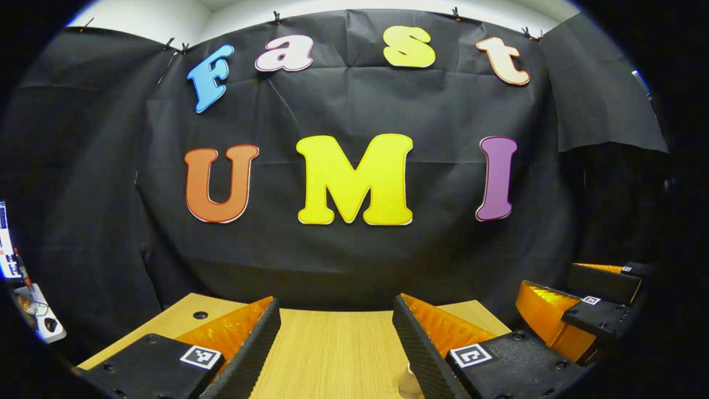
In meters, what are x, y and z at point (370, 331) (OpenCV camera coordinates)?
(0.041, 0.331, 0.436)

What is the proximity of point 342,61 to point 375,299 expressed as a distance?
0.692 meters

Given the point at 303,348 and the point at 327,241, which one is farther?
the point at 327,241

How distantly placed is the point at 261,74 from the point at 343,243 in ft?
1.779

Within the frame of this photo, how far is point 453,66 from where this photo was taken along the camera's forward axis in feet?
1.567

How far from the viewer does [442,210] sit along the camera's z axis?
1.695ft

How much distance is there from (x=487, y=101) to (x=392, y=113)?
0.898 ft

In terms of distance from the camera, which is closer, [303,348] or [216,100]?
[303,348]

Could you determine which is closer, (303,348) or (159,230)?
(303,348)

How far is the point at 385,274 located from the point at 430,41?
71.4cm

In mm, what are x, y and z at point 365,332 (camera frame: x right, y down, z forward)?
(30, 331, 433)

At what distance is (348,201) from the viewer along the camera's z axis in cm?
50.4

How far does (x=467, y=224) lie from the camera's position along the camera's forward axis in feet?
1.695

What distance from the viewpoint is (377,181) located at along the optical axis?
0.502 meters

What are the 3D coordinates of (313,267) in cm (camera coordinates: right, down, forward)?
(-9.7, 18.7, 52.7)

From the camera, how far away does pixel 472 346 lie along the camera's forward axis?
6.6 cm

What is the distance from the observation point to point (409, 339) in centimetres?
10.0

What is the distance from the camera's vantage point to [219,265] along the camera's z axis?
52.0 centimetres

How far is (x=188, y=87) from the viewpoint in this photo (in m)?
0.497

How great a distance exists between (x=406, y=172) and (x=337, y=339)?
1.446 feet

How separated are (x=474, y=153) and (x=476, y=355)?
53.9cm
